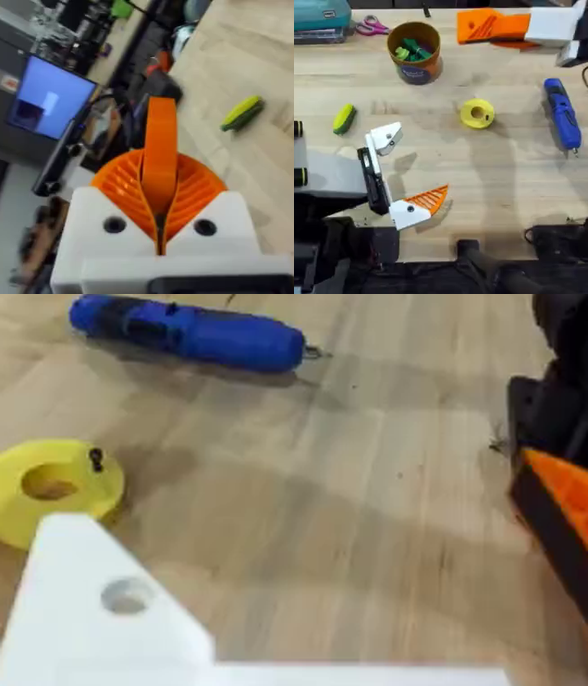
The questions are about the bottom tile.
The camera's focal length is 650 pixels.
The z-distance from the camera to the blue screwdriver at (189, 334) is 552 millimeters.
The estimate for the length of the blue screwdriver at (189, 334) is 211 millimeters.
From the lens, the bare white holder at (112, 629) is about 125 millimeters away.
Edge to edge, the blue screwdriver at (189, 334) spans 44 millimeters.
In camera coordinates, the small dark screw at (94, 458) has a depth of 410 millimeters.
